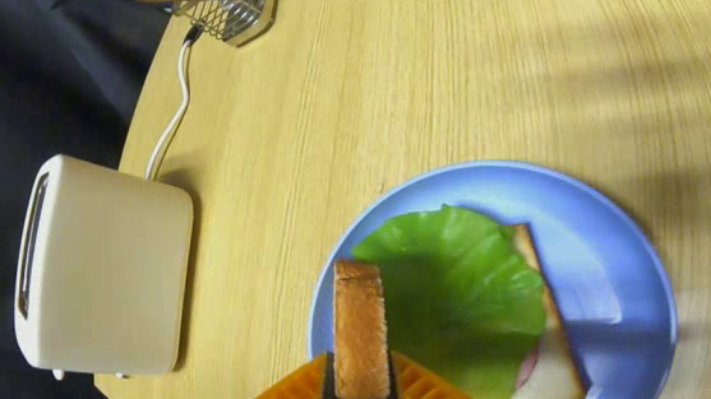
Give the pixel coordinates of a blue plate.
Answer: (615, 264)
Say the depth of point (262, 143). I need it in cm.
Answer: 39.1
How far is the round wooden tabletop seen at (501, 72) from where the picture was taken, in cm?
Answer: 26.3
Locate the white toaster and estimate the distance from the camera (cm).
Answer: (104, 264), 32.5 cm
